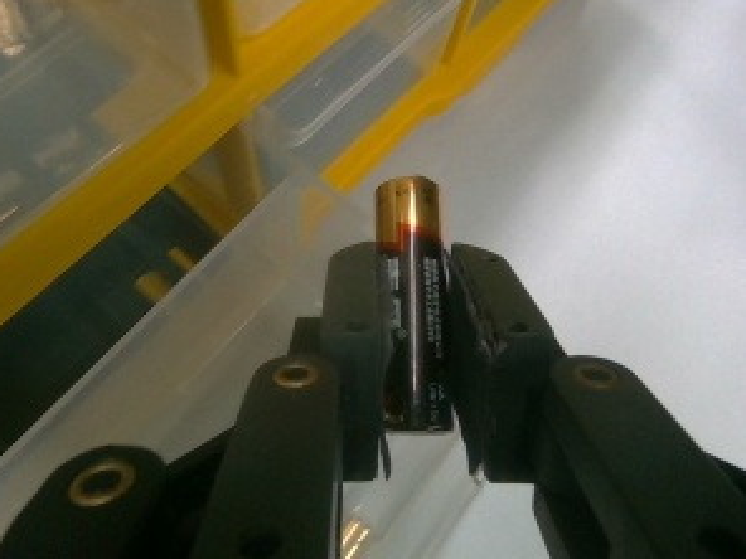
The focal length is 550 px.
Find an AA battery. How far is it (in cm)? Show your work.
Pixel: (409, 260)
Opposite edges: (408, 177), (419, 429)
Apparent span = sqrt((419 - 408)^2 + (429 - 177)^2) = 252 px
Physical span: about 4.2 cm
Distance from the camera = focal length * physical span / apparent span = 550 * 4.2 / 252 = 9.2 cm
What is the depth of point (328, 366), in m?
0.07
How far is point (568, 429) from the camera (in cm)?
6.5
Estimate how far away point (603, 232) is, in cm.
25.9
